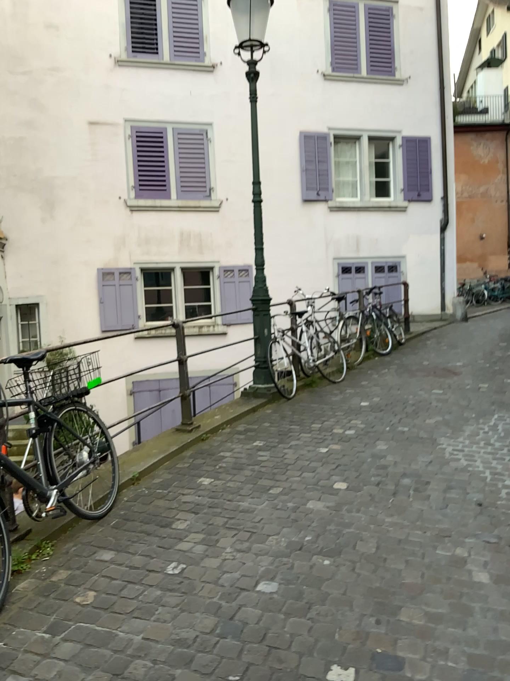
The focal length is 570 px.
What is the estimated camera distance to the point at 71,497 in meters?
3.44

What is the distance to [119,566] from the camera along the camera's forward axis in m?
2.72

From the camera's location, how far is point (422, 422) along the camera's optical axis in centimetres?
483

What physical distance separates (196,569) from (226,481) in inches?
43.5

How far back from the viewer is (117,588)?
2547 millimetres

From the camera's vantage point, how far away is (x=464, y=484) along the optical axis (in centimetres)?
356

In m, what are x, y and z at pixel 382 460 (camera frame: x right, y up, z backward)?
(0.90, -0.86, -4.05)

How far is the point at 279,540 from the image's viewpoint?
295 centimetres

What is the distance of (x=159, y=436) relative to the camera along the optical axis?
484cm

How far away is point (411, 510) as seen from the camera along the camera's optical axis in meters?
3.23

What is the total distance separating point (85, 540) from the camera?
2.99m

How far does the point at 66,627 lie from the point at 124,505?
3.75 ft

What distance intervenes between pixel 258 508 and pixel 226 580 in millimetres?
780

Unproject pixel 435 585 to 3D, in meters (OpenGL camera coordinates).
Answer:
(0.79, -1.08, -2.50)

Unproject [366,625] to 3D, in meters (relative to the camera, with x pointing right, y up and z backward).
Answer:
(0.44, -1.13, -2.24)

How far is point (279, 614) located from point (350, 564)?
0.52 m
